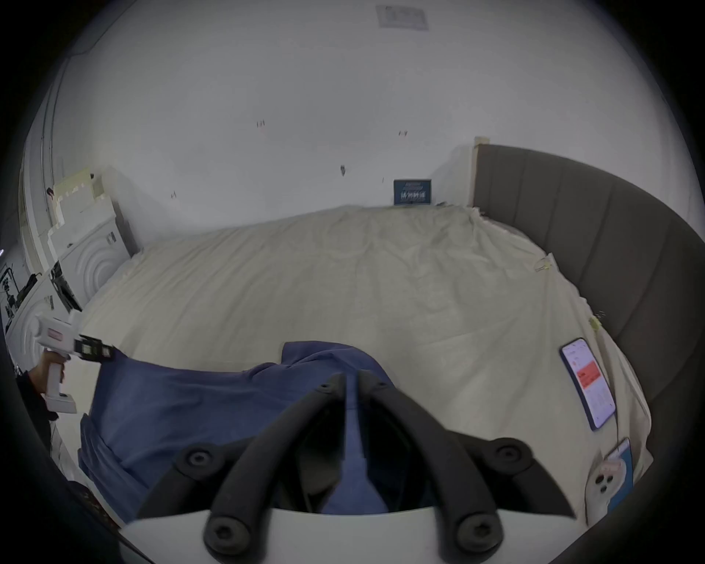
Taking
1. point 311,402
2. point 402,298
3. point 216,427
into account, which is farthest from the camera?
point 402,298

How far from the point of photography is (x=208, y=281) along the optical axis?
0.49 m

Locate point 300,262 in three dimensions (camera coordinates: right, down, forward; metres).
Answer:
(-0.136, -0.052, 0.523)

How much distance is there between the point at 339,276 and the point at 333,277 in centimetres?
1.2

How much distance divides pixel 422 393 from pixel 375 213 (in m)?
0.68

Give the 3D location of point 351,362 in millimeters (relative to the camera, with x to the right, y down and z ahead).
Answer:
(-2, 99, 248)

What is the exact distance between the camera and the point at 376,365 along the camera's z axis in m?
0.26

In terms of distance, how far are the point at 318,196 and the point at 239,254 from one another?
18.65 inches

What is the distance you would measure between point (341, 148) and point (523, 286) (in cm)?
83.5

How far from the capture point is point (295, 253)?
566 millimetres

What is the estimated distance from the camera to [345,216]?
79.1 cm

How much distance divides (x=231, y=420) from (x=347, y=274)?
35.6cm

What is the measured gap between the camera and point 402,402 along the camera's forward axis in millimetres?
72

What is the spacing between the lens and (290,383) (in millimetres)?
234

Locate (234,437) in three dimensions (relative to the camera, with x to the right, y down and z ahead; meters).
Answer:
(-0.154, 0.201, 0.192)

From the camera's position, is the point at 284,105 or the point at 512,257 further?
the point at 284,105

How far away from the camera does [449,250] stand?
0.49 metres

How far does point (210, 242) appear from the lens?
0.76m

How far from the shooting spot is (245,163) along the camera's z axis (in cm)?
79.1

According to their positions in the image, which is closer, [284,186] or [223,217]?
[284,186]

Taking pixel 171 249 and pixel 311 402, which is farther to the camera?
pixel 171 249

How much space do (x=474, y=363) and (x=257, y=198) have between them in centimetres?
104.7

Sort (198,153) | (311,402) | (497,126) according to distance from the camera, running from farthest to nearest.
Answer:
(198,153)
(497,126)
(311,402)
